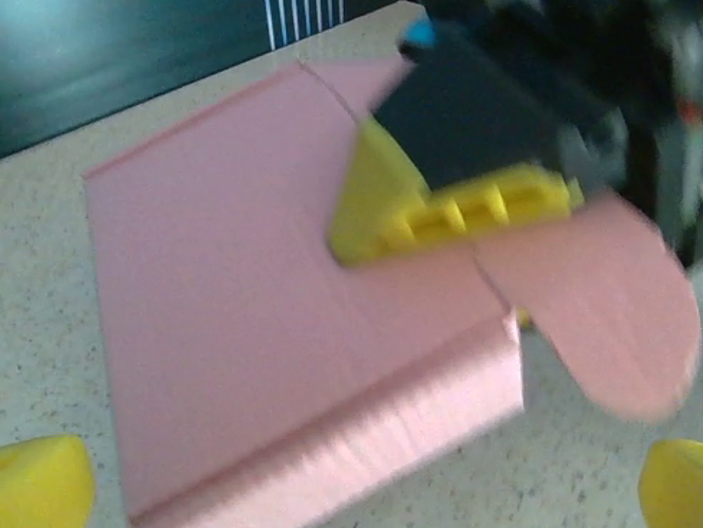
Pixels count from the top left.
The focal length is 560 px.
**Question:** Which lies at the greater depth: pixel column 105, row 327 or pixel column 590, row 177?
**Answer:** pixel column 105, row 327

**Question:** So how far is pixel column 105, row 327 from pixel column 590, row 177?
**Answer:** 13.9 cm

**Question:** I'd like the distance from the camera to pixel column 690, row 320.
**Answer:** 12.1 cm

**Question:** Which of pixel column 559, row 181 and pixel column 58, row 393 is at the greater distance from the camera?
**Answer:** pixel column 58, row 393

